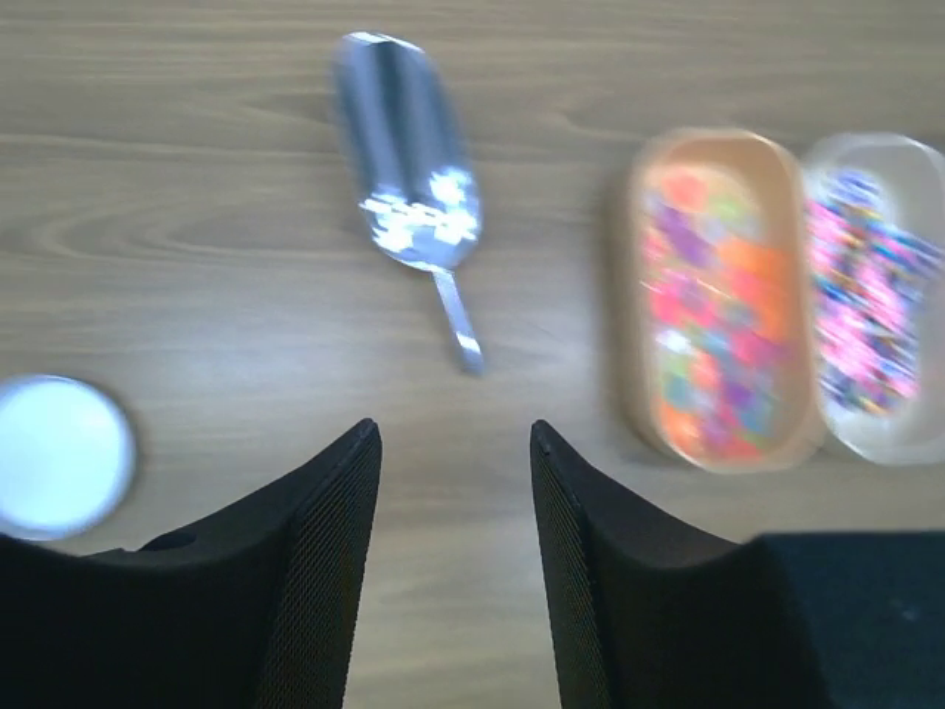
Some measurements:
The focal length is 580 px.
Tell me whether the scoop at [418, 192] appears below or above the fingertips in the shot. above
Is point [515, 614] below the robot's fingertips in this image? yes
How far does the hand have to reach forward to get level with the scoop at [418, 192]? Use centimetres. 18 centimeters
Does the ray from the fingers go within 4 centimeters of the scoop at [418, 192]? no
